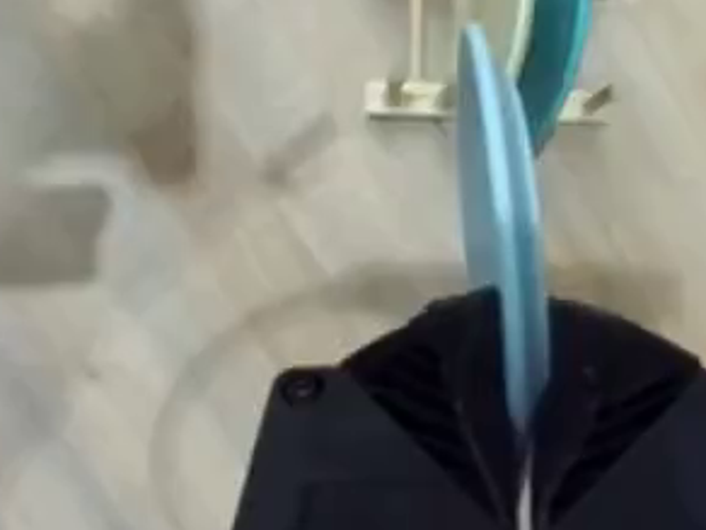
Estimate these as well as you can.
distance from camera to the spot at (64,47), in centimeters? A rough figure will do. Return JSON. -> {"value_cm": 46}
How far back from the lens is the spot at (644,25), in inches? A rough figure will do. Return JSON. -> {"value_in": 18}
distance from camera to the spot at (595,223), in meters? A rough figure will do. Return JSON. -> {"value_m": 0.46}
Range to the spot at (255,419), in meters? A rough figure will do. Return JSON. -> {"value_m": 0.47}
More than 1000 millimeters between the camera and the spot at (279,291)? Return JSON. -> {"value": false}
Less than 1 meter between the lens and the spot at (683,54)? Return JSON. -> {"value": true}
